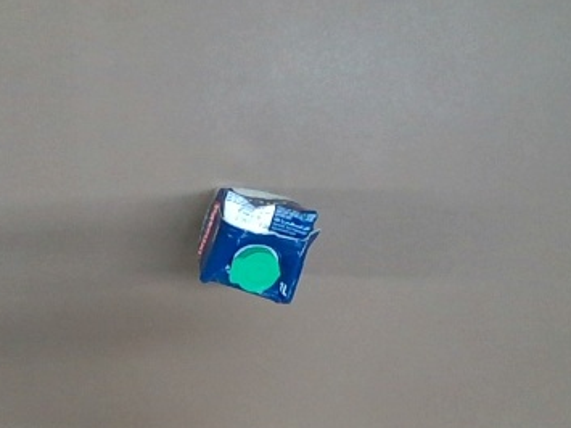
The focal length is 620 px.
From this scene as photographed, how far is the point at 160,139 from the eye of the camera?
23.74 inches

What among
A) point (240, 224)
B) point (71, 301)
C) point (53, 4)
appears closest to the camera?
point (240, 224)

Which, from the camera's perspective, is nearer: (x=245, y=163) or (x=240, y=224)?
(x=240, y=224)

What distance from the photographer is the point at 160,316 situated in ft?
2.052

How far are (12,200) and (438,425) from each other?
498 millimetres

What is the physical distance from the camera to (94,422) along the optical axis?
2.082ft

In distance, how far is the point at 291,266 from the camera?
434 millimetres

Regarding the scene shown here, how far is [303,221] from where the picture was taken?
16.81 inches

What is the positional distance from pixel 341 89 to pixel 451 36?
0.113 metres

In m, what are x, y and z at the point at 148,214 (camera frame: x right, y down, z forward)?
(-0.137, 0.001, 0.611)

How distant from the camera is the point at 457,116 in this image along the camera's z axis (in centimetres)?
62.3

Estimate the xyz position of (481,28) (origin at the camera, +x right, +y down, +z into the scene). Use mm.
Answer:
(183, -174, 614)

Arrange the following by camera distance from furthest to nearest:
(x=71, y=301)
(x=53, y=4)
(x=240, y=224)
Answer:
(x=71, y=301)
(x=53, y=4)
(x=240, y=224)

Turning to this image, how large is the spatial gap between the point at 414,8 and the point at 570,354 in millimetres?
384

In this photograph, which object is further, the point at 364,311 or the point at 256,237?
the point at 364,311

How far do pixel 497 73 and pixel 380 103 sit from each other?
11.5 cm

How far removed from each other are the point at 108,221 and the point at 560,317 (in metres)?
0.469

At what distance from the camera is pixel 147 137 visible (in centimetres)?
60.2

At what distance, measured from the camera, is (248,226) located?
42.0 cm

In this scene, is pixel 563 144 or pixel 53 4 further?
pixel 563 144

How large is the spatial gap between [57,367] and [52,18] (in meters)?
0.350

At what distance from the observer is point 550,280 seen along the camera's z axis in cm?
65.2

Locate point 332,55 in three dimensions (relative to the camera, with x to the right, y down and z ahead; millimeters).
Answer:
(43, -150, 606)
